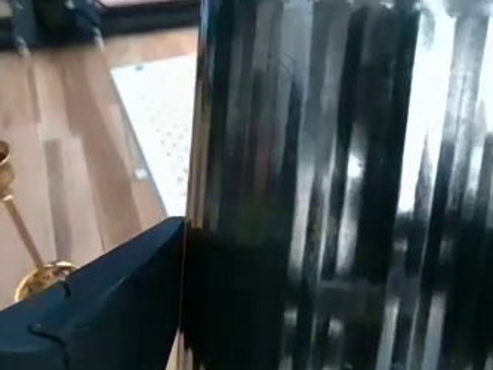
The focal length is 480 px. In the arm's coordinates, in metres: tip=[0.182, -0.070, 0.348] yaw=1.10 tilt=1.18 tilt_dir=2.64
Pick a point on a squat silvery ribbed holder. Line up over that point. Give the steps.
Squat silvery ribbed holder: at (382, 167)
Going straight down, the gripper lands at: (363, 233)
Offset right in the image ≈ -0.004 m
Offset up in the image ≈ -0.018 m (as if seen from straight overhead; perspective puts the point's pixel above the landing spot)
Image right, in the arm's axes = (cos(yaw), sin(yaw)) = (cos(1.10), sin(1.10)) = (0.454, 0.891)
Image up, in the arm's axes = (-sin(yaw), cos(yaw)) = (-0.891, 0.454)
Move = offset right · image right + offset up · image up = -0.004 · (0.454, 0.891) + (-0.018) · (-0.891, 0.454) = (0.014, -0.012) m
New position = tip + move = (0.182, -0.070) + (0.014, -0.012) = (0.196, -0.082) m
Length of the move = √(0.014² + (-0.012)²) = 0.018 m
Lined up to begin with (within 0.02 m)? 0.018 < 0.02, so yes
